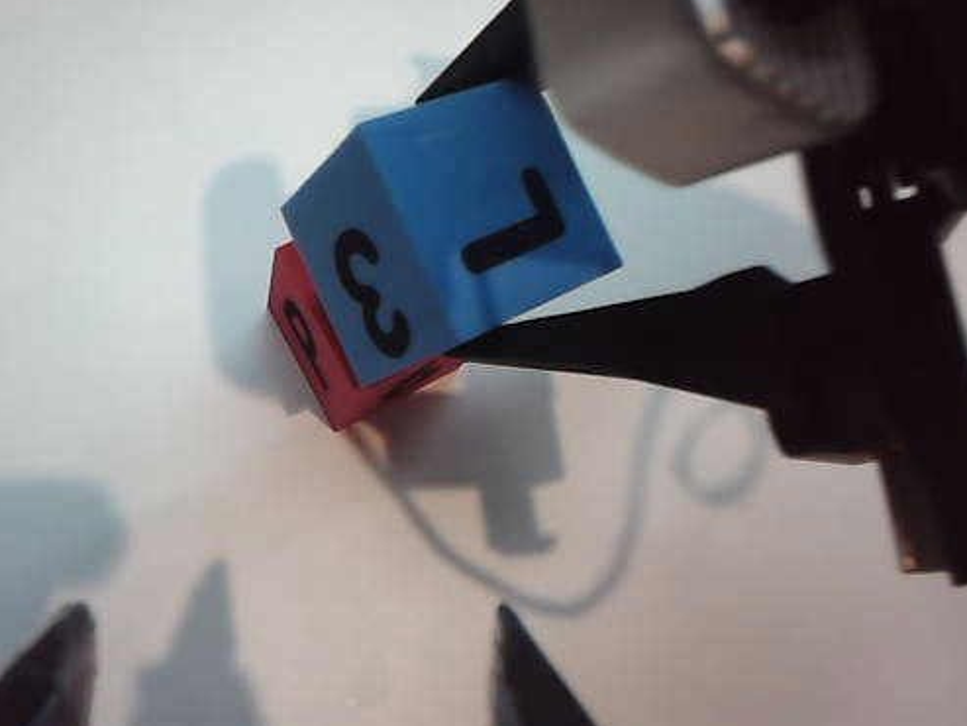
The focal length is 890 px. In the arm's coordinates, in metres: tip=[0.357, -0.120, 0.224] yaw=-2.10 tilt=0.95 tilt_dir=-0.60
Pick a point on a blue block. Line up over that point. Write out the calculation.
Blue block: at (450, 214)
Going straight down, the gripper lands at: (270, 684)
Offset right in the image: about 0.031 m
Offset up in the image: about 0.090 m
Image right, in the arm's axes = (cos(yaw), sin(yaw)) = (cos(-2.10), sin(-2.10)) = (-0.505, -0.863)
Image up, in the arm's axes = (-sin(yaw), cos(yaw)) = (0.863, -0.505)
Move = offset right * image right + offset up * image up = 0.031 * (-0.505, -0.863) + 0.090 * (0.863, -0.505) = (0.062, -0.072) m
Goal = tip + move = (0.357, -0.120) + (0.062, -0.072) = (0.419, -0.192) m
Length of the move = sqrt(0.062^2 + (-0.072)^2) = 0.095 m
Lined up before the move (within 0.02 m)? 0.095 >= 0.02, so no
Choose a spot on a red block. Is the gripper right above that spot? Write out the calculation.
Red block: at (297, 311)
Going straight down, the gripper lands at: (270, 684)
Offset right in the image: about 0.001 m
Offset up in the image: about 0.104 m
Image right, in the arm's axes = (cos(yaw), sin(yaw)) = (cos(-2.10), sin(-2.10)) = (-0.505, -0.863)
Image up, in the arm's axes = (-sin(yaw), cos(yaw)) = (0.863, -0.505)
Move = offset right * image right + offset up * image up = 0.001 * (-0.505, -0.863) + 0.104 * (0.863, -0.505) = (0.089, -0.053) m
Goal = tip + move = (0.357, -0.120) + (0.089, -0.053) = (0.446, -0.173) m
Length of the move = sqrt(0.089^2 + (-0.053)^2) = 0.104 m
Lined up (within 0.02 m)? 0.104 >= 0.02, so no
